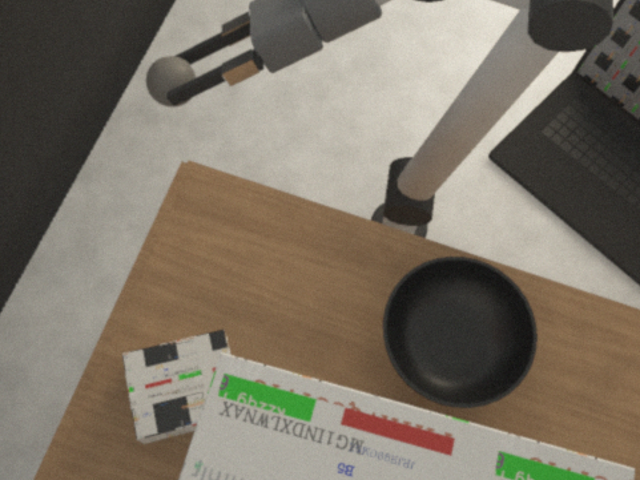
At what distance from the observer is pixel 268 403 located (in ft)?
1.012

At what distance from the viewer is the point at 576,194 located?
1.184m

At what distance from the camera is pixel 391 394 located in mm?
605

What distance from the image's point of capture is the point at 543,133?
122.1cm

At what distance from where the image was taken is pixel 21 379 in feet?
3.498

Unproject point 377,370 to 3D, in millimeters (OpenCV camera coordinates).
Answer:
(47, 107, 612)

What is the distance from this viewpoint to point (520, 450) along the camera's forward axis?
0.305 meters

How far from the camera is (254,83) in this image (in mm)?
1253

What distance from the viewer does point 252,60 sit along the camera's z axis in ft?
2.580

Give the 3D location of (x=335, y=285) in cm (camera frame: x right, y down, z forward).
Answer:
(1.4, 3.9, 63.7)

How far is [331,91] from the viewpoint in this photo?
1.253 m

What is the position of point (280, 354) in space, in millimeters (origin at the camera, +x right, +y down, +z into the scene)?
(-33, 94, 614)
